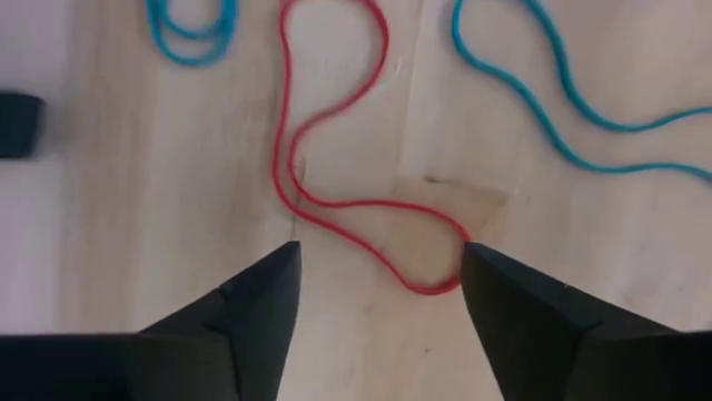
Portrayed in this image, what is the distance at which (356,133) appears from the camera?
0.435ft

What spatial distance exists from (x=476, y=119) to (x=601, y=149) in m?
0.05

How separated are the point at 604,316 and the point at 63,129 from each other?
0.17 metres

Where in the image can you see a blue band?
(556,100)

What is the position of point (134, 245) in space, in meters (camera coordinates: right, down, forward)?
(-0.081, 0.017, 0.132)

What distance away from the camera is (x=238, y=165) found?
0.13 metres

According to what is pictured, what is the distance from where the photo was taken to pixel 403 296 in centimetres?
13.6

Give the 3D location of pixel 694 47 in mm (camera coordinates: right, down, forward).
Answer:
(128, -57, 135)

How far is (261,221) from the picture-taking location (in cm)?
13.3

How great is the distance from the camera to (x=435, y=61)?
0.13 meters

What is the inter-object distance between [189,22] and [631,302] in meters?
0.20

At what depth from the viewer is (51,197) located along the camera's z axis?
130 millimetres

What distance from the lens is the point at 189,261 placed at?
0.13m

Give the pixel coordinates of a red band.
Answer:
(343, 204)

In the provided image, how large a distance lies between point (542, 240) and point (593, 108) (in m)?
0.05

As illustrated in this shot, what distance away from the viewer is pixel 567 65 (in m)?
0.13
